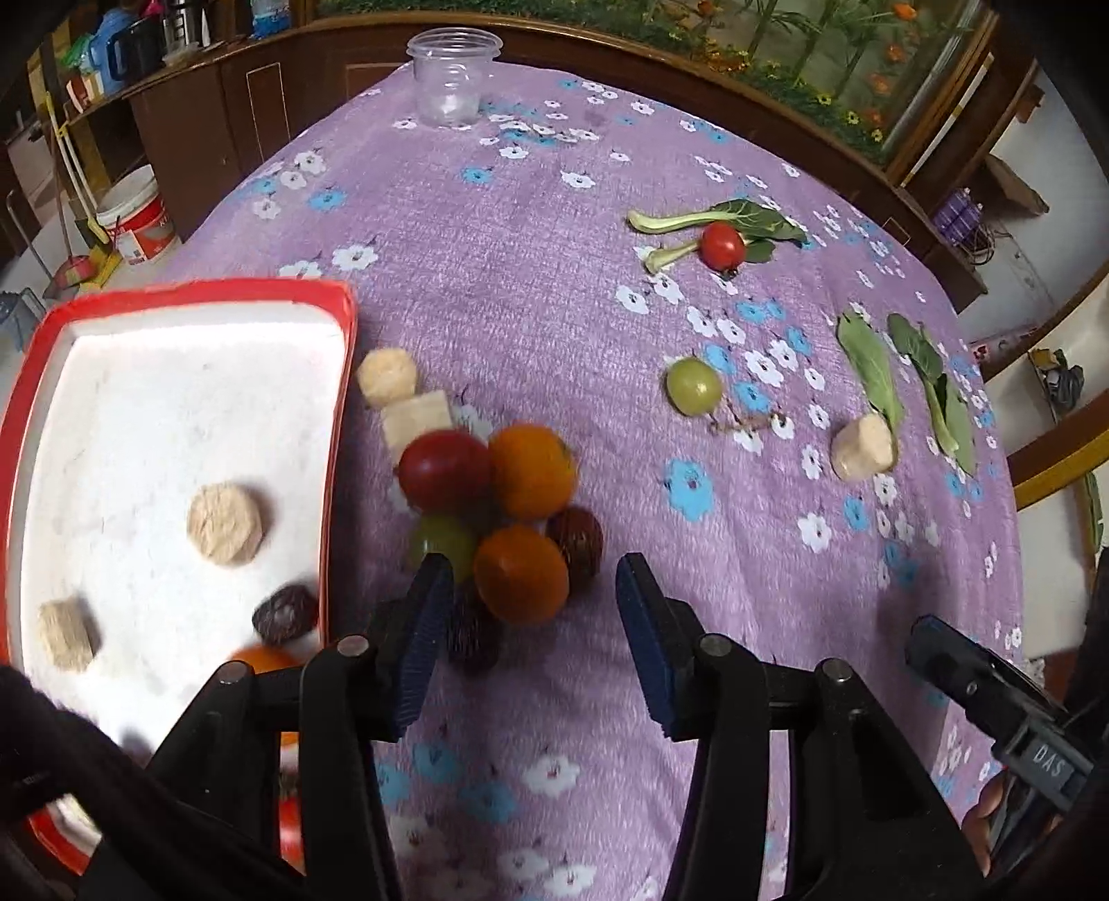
**Would a leftward swipe starting at the dark wrinkled date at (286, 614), as seen by the camera, head toward the small orange at (533, 464)?**
no

**Which way, leftward or rightward in the camera's view, must the beige cut chunk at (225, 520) be slid to knock into the small orange at (533, 464)?**
rightward

**If I pad the canvas so the beige cut chunk ends up centred, which side needs the extra padding, right or left?**
left

**Is a small rightward camera yaw a good way to centre the dark wrinkled date?**
no

